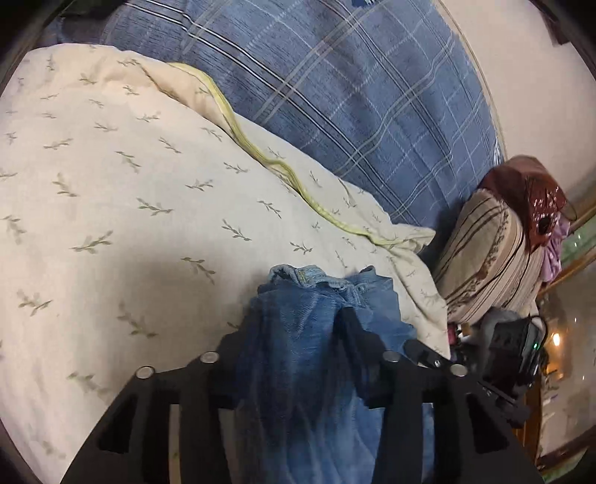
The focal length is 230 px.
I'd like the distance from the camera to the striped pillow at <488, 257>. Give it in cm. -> Approximately 34.8 centimetres.
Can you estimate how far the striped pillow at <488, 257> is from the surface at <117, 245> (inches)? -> Best guess: 21.4 inches.
